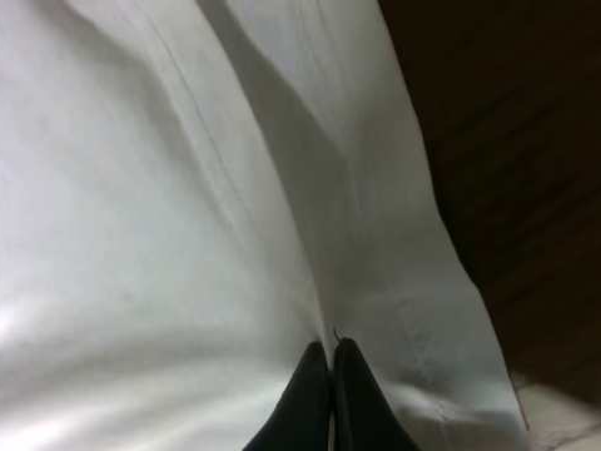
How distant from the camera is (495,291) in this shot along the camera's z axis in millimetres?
86

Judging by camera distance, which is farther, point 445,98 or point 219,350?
point 219,350

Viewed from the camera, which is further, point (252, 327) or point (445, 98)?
point (252, 327)

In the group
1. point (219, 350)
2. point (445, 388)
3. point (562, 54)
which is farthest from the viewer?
point (219, 350)

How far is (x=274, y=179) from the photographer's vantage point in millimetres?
104

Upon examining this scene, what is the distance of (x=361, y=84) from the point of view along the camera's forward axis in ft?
0.30

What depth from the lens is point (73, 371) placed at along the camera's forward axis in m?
0.14

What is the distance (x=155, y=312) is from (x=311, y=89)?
77 mm

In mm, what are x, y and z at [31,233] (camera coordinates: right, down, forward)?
(-83, 3, 132)

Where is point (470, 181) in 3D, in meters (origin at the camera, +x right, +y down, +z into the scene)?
(0.036, -0.010, 0.084)

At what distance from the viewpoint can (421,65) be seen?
3.35 inches

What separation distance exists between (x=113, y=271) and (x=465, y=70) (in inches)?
4.31

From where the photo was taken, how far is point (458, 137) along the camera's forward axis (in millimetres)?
84

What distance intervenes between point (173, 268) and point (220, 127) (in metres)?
0.04

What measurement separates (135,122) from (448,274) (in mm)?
91

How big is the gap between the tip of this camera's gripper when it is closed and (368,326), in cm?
1.5

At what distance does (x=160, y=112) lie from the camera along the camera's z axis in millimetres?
111

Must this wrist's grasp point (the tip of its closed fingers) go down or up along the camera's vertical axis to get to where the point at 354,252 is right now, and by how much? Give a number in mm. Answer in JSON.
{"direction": "up", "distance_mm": 28}

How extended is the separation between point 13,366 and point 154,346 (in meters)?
0.06

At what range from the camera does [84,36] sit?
0.11 m

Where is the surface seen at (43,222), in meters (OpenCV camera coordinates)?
(-0.079, -0.001, 0.130)

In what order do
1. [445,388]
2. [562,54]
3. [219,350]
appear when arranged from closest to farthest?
[562,54] → [445,388] → [219,350]

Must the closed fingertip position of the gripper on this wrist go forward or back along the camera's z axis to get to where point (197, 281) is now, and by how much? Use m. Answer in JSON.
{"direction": "forward", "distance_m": 0.021}

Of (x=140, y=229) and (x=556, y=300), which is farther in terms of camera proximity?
(x=140, y=229)

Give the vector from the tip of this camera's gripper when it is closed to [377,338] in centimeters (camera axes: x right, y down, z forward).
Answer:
(1.2, -0.6, 0.5)

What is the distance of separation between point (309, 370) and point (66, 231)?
9.2cm

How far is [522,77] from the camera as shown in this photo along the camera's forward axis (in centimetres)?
7.7
